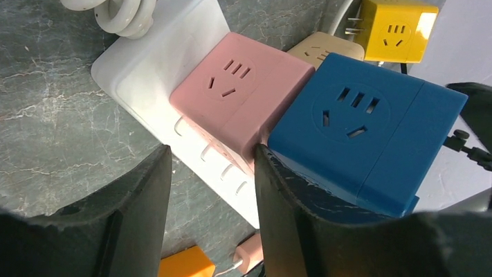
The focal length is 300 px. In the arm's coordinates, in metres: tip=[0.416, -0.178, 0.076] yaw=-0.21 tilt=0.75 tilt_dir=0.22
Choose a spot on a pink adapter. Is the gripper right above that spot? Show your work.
Pink adapter: at (232, 97)
Where the gripper would land: (167, 116)
Offset right in the image ~ 0.018 m
Offset up in the image ~ 0.021 m
Image right, in the arm's axes = (cos(yaw), sin(yaw)) = (cos(-0.21), sin(-0.21)) = (0.978, -0.208)
Image up, in the arm's axes = (-sin(yaw), cos(yaw)) = (0.208, 0.978)
Move = offset right * image right + offset up * image up = 0.018 * (0.978, -0.208) + 0.021 * (0.208, 0.978) = (0.022, 0.017) m
Target = tip + move = (0.416, -0.178) + (0.022, 0.017) = (0.438, -0.161) m
Length of the move = sqrt(0.022**2 + 0.017**2) = 0.028 m
Lined up (within 0.02 m)? 0.028 >= 0.02, so no
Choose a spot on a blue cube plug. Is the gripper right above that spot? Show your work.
Blue cube plug: at (361, 130)
Where the gripper would land: (167, 116)
Offset right in the image ~ 0.037 m
Offset up in the image ~ 0.023 m, ignoring height (the point only appears below the landing spot because of the viewpoint)
Image right, in the arm's axes = (cos(yaw), sin(yaw)) = (cos(-0.21), sin(-0.21)) = (0.978, -0.208)
Image up, in the arm's axes = (-sin(yaw), cos(yaw)) = (0.208, 0.978)
Move = offset right * image right + offset up * image up = 0.037 * (0.978, -0.208) + 0.023 * (0.208, 0.978) = (0.041, 0.015) m
Target = tip + move = (0.416, -0.178) + (0.041, 0.015) = (0.457, -0.163) m
Length of the move = sqrt(0.041**2 + 0.015**2) = 0.044 m
Lined up (within 0.02 m)? 0.044 >= 0.02, so no
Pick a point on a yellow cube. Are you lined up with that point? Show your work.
Yellow cube: at (396, 25)
Where the gripper would land: (167, 116)
Offset right in the image ~ 0.264 m
Offset up in the image ~ 0.003 m
Image right, in the arm's axes = (cos(yaw), sin(yaw)) = (cos(-0.21), sin(-0.21)) = (0.978, -0.208)
Image up, in the arm's axes = (-sin(yaw), cos(yaw)) = (0.208, 0.978)
Move = offset right * image right + offset up * image up = 0.264 * (0.978, -0.208) + 0.003 * (0.208, 0.978) = (0.259, -0.052) m
Target = tip + move = (0.416, -0.178) + (0.259, -0.052) = (0.675, -0.230) m
Length of the move = sqrt(0.259**2 + (-0.052)**2) = 0.264 m
Lined up (within 0.02 m)? 0.264 >= 0.02, so no
